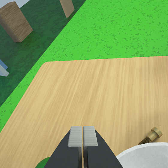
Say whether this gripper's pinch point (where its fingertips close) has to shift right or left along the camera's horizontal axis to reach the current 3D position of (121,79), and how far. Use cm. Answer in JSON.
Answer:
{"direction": "right", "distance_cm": 7.0}

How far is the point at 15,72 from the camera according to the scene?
2.111m

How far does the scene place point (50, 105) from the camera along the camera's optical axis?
25.4cm

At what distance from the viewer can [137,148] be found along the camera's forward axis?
0.448ft

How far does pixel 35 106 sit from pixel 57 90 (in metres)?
0.055

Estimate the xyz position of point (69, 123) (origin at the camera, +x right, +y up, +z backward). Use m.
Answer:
(-0.023, -0.065, -0.218)

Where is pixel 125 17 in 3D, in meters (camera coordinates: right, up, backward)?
(0.118, 0.190, -0.378)

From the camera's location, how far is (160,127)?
0.176 metres

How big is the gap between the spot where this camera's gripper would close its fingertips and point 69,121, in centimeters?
12.0

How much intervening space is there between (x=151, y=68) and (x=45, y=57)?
26.5 centimetres

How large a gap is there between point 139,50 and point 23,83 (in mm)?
278

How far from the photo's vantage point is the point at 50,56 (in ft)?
1.202

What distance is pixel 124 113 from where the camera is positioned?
20.2 centimetres

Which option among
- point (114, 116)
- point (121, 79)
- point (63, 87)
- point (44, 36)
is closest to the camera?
point (114, 116)

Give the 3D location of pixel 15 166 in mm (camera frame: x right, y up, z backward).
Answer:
(-103, -124, -200)

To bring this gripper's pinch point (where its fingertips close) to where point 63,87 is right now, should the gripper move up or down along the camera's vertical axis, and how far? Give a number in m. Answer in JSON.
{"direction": "up", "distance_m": 0.034}

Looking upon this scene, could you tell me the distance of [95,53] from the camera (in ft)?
1.030

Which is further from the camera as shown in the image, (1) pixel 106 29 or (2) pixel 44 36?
(2) pixel 44 36

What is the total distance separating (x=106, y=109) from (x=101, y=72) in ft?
0.282

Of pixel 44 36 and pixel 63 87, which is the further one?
pixel 44 36

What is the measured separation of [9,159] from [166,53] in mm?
331

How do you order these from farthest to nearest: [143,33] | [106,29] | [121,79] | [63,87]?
1. [106,29]
2. [143,33]
3. [63,87]
4. [121,79]

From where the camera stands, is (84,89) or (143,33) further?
(143,33)

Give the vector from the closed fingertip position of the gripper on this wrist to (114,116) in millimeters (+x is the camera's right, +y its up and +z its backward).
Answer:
(47, -9, -99)

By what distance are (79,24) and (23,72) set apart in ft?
6.073

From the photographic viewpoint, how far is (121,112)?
205mm

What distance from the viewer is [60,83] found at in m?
0.285
